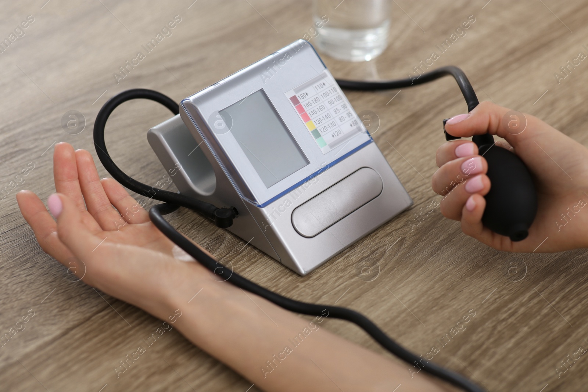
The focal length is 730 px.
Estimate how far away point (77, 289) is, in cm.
47.5
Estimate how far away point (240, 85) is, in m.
0.482
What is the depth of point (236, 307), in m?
0.447
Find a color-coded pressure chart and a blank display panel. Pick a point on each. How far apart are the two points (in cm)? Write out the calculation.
Color-coded pressure chart: at (325, 111), depth ~ 50.4 cm
Blank display panel: at (263, 138), depth ~ 48.2 cm
Offset across the image ~ 4.6 cm
Depth offset = 50.4 - 48.2 = 2.2 cm
Straight-line distance = sqrt(offset across the image**2 + depth offset**2) = sqrt(4.6**2 + 2.2**2) = 5.1 cm
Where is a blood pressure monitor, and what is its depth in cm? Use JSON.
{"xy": [282, 159], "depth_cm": 48.4}
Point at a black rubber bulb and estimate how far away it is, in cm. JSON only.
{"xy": [507, 191], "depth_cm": 43.6}
